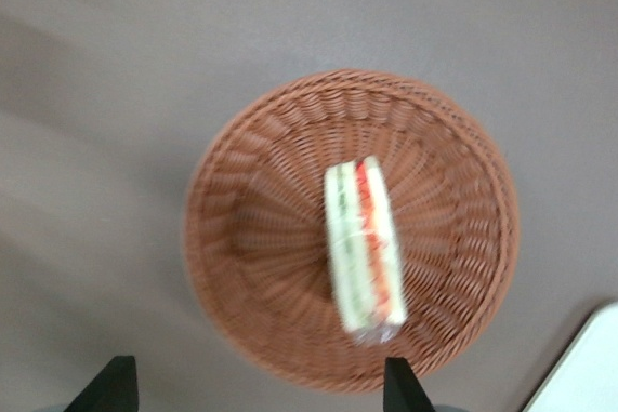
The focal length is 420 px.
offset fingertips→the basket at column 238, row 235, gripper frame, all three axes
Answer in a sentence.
Relative to the gripper's fingertips, the basket at column 238, row 235 is positioned 4.2 centimetres to the left, 0.3 centimetres up and 25.6 centimetres forward.
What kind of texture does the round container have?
A woven, wicker-like texture
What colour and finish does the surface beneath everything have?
Plain, smooth grey
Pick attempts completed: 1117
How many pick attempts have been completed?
1117 pick attempts
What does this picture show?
A wrapped sandwich lies in a round brown woven basket on a grey surface, with two dark gripper fingers at the bottom edge and part of a white object in the lower right corner.
